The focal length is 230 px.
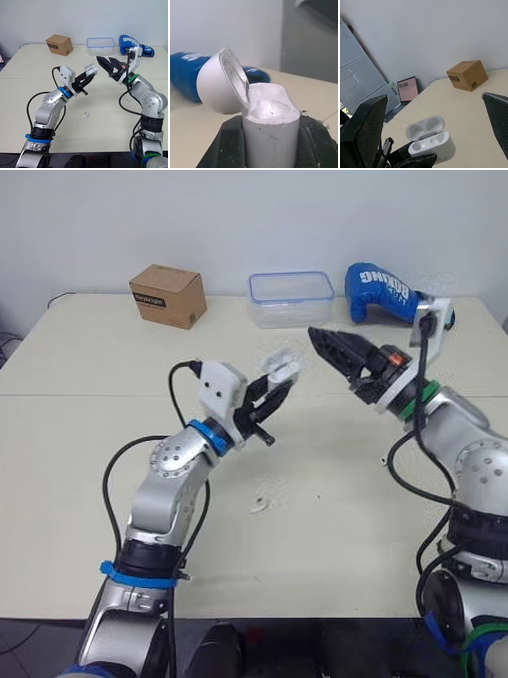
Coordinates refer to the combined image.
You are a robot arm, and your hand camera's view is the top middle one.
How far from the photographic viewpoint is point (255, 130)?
74 millimetres

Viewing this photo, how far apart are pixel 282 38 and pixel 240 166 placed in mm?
907

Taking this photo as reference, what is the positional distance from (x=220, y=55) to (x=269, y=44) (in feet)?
2.868

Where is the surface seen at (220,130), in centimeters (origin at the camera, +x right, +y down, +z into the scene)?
(-1.2, 1.6, 7.7)

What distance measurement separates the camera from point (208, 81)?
72 mm

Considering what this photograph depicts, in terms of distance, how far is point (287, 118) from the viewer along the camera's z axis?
7.6 cm

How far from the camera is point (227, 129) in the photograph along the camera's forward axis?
7.7 cm

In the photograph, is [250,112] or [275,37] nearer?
[250,112]

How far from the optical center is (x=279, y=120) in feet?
0.242

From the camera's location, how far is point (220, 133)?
0.246 feet

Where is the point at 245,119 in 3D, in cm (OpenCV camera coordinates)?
(-0.3, 1.2, 7.7)

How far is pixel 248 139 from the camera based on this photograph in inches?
3.04

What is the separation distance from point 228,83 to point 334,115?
44.0cm

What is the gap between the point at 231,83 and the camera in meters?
0.073

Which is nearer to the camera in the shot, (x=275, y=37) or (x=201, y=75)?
(x=201, y=75)

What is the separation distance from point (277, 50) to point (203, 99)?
0.928 metres
